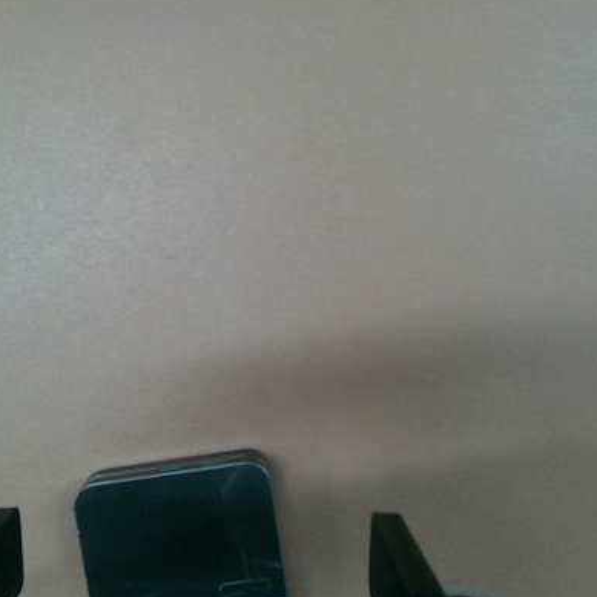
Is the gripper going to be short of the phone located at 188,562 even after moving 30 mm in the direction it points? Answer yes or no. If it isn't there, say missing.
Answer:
Yes
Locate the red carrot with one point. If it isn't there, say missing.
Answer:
missing
